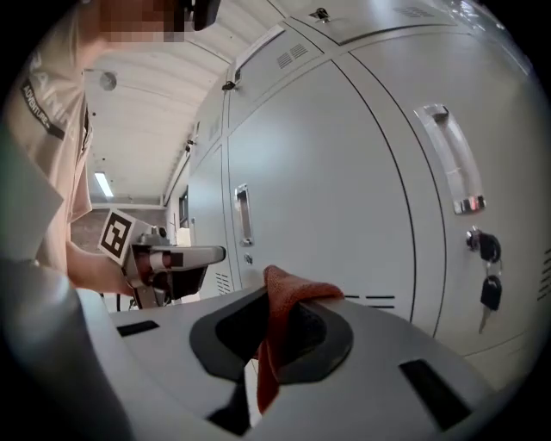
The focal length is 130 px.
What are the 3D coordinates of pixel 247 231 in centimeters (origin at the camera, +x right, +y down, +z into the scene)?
(-5.1, 1.7, 22.2)

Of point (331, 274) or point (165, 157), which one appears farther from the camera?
point (165, 157)

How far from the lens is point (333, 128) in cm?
12.7

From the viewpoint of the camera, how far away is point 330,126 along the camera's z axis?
0.129 meters

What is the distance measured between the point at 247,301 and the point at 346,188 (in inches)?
5.34

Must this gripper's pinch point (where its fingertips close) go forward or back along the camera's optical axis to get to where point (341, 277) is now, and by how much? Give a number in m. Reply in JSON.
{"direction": "forward", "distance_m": 0.020}

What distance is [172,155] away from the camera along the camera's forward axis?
1990 millimetres

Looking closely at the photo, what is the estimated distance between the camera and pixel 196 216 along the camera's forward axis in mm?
389

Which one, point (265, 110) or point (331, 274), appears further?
point (265, 110)

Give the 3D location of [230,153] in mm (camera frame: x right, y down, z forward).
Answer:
(-103, -150, 260)

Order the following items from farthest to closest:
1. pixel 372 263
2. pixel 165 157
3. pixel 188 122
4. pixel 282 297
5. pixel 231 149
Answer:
pixel 165 157 → pixel 188 122 → pixel 231 149 → pixel 372 263 → pixel 282 297

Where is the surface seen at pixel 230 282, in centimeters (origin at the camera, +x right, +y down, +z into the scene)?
(-10.3, 13.7, 26.6)

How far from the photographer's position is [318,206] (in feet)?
0.472

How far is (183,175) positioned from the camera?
2.325 m

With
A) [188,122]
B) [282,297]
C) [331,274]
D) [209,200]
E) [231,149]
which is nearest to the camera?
[282,297]

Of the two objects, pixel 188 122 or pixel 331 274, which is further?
pixel 188 122

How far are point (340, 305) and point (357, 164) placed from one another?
128 mm

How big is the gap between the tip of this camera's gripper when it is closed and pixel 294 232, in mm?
76

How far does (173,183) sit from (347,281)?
3.747 m

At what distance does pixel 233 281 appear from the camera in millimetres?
256

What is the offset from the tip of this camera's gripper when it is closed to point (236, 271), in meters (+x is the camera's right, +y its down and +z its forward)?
(-0.075, 0.049, 0.142)

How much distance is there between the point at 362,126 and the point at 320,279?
0.180m

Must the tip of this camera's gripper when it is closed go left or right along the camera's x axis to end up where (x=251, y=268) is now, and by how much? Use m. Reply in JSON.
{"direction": "left", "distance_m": 0.036}

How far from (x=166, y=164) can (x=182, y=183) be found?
589 millimetres

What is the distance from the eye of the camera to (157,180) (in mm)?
2541

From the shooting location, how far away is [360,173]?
0.114 m
